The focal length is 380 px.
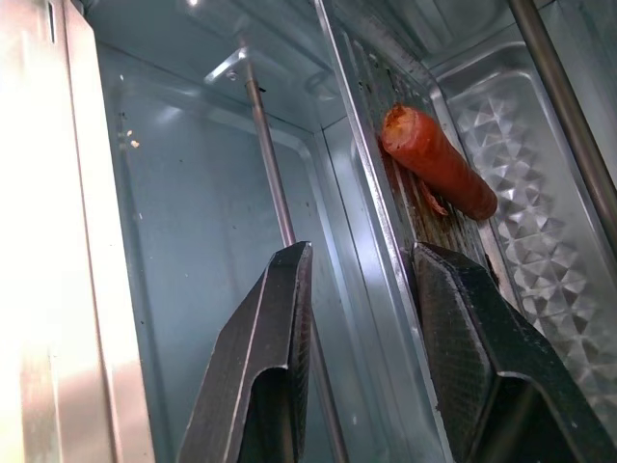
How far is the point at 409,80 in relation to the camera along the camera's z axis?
0.237 metres

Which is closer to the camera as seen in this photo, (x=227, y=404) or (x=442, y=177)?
(x=227, y=404)

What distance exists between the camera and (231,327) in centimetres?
7.1

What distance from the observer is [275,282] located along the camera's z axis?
79 mm

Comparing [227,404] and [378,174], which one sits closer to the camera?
[227,404]

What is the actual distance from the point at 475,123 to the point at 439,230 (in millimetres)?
140

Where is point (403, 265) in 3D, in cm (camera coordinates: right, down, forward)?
(2.6, 0.9, 10.0)

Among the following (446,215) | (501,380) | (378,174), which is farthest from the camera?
(446,215)

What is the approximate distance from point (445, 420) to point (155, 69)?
0.201 metres

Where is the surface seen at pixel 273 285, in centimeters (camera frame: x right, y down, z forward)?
(-0.6, 1.1, 7.7)

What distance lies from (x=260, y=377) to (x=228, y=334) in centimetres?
1.3

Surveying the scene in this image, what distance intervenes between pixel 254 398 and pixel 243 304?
0.022m

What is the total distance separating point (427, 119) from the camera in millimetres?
126

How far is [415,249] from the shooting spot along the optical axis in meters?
0.101

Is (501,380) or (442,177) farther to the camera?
(442,177)

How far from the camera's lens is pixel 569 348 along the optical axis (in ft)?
0.729

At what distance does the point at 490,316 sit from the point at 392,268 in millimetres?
36

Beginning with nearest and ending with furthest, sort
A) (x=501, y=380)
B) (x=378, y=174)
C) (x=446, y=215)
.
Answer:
1. (x=501, y=380)
2. (x=378, y=174)
3. (x=446, y=215)

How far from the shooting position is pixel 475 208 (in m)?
0.215

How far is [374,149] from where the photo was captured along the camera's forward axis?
4.87 inches

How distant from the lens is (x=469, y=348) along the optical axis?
6.5cm

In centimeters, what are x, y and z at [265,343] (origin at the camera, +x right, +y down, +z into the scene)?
(-0.6, 1.9, 6.4)
